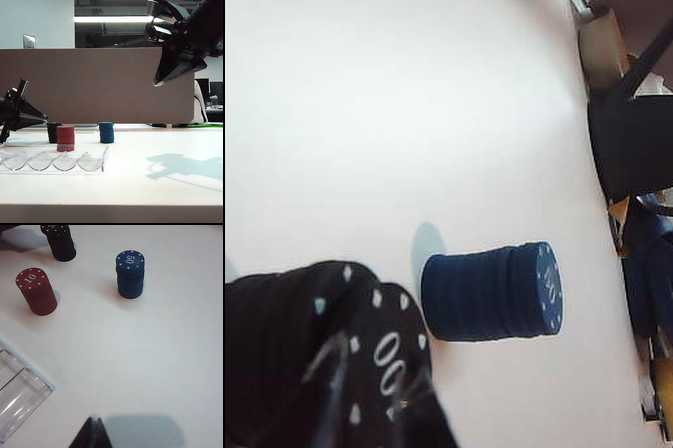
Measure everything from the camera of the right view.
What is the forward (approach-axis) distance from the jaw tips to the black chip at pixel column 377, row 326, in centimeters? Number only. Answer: 2.5
